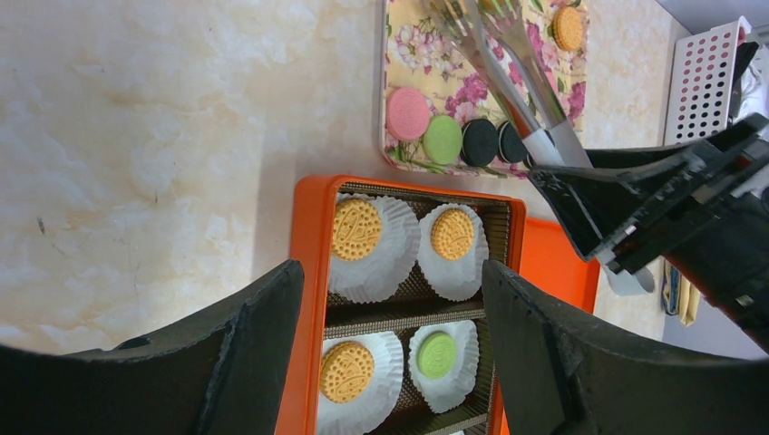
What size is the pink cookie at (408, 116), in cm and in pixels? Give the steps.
Real size ≈ 4.4 cm
Opposite edges: (408, 88), (408, 140)
Size in the image = 140 - 88 = 52 px
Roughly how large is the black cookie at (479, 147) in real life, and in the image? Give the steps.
Real size ≈ 4.6 cm
Opposite edges: (478, 166), (481, 118)
Size in the image = sqrt((481 - 478)^2 + (166 - 118)^2) = 48 px
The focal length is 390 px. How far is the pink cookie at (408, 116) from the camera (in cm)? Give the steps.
Depth = focal length * real size / size in the image = 390 * 4.4 / 52 = 33.0 cm
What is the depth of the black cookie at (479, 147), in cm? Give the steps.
Depth = focal length * real size / size in the image = 390 * 4.6 / 48 = 37.4 cm
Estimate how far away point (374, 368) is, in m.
0.337
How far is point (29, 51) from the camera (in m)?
0.202
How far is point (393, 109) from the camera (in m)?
0.325
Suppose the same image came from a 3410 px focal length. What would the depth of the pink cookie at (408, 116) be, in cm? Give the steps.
Depth = focal length * real size / size in the image = 3410 * 4.4 / 52 = 288.5 cm
